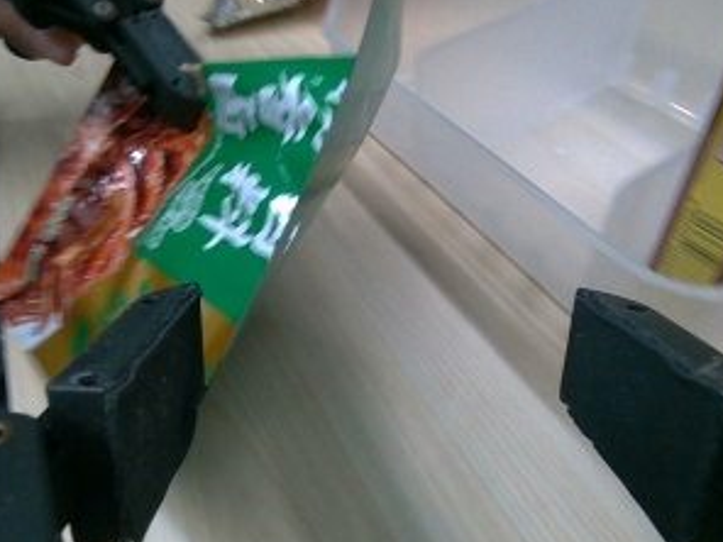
[request] Who's farther from the camera here, the spot at pixel column 396, row 201 or the bag at column 230, row 218? Answer in a sentence.
[reply] My answer is the spot at pixel column 396, row 201.
[request] Give the depth of the spot at pixel column 675, row 421 relative to the camera. Round it. Tell me briefly.
[reply] 7 centimetres.
[request] Tell me how far into the scene the spot at pixel column 377, row 238 sits, measured from the camera. Round it. Answer in a sentence.
[reply] Its depth is about 24 centimetres.
[request] Tell me the distance from the viewpoint to the spot at pixel column 519, row 13. Round it. Answer in a sentence.
[reply] That's 22 centimetres.
